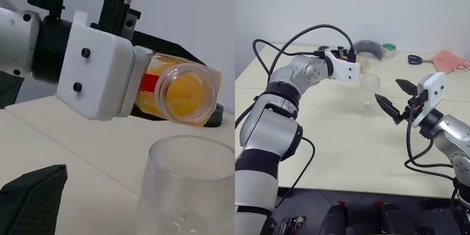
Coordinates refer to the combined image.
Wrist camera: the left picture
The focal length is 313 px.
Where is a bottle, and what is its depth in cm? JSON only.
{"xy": [179, 93], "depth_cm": 18.6}
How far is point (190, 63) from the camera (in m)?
0.185
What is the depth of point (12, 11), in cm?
20.5
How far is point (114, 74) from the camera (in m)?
0.172
